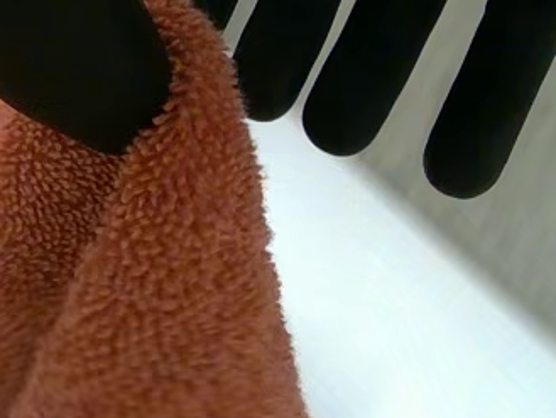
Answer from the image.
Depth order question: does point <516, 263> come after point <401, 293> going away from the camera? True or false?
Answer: True.
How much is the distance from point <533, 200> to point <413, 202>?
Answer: 11.0 centimeters.
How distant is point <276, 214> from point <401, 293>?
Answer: 11.2 centimeters.
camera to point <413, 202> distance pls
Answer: 64.5 centimeters.
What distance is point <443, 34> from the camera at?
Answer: 59.3 centimeters.
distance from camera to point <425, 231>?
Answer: 64.0 centimeters.
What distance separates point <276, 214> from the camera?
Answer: 51.4 centimeters.
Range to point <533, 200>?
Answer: 58.3 centimeters.
